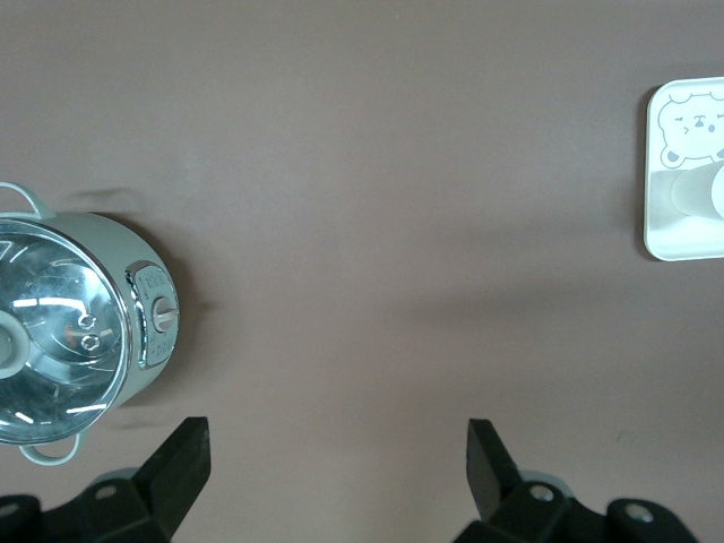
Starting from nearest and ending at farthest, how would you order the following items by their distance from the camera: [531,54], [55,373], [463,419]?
[55,373]
[531,54]
[463,419]

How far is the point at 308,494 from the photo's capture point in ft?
2.029

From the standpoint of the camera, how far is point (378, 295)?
1.890ft

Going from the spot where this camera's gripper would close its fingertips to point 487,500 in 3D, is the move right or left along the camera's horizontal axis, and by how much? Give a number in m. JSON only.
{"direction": "right", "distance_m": 0.046}

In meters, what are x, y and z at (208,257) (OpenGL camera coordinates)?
(-0.204, 0.025, -0.570)

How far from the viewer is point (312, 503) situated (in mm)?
621

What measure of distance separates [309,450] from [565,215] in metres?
0.466

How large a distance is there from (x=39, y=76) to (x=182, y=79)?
0.177 metres

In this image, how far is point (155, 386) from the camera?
596 millimetres

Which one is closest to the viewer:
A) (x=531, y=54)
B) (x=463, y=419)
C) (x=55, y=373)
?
(x=55, y=373)

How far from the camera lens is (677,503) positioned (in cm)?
62.0

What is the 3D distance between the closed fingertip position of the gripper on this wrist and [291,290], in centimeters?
42.3

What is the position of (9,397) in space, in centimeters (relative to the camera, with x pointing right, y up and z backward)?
(-38.4, -13.1, -46.9)

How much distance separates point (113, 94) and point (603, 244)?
649 millimetres

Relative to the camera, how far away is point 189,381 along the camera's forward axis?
0.595 m

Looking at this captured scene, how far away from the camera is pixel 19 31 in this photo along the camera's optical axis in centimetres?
52.8

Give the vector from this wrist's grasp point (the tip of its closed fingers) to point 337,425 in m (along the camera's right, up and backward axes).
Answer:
(-0.028, -0.144, -0.439)

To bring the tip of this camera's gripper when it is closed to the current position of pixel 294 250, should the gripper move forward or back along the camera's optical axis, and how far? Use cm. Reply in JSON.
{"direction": "forward", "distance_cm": 40.4}

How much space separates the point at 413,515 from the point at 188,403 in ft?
1.163

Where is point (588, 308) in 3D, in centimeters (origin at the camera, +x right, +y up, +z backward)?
(29.6, -4.2, -57.8)

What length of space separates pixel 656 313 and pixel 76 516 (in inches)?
26.00

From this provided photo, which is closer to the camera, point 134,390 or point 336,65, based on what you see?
point 134,390

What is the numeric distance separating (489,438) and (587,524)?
0.119 ft

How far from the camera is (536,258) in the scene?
56.9 cm

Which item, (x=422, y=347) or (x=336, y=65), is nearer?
(x=336, y=65)

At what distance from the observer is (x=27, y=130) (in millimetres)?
546
